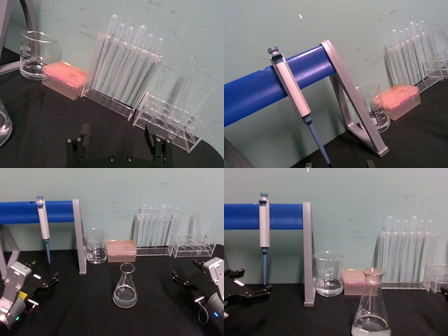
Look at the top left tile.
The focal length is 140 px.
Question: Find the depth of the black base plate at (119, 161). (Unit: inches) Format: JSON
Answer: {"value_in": 4.1}

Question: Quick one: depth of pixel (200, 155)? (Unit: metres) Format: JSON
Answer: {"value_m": 0.343}

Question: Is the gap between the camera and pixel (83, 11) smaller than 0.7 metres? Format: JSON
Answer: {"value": true}

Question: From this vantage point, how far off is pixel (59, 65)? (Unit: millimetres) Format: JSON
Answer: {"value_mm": 405}

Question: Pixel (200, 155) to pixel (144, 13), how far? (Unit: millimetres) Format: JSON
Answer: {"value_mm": 379}

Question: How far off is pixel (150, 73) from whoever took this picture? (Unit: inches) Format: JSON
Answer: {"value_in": 14.7}

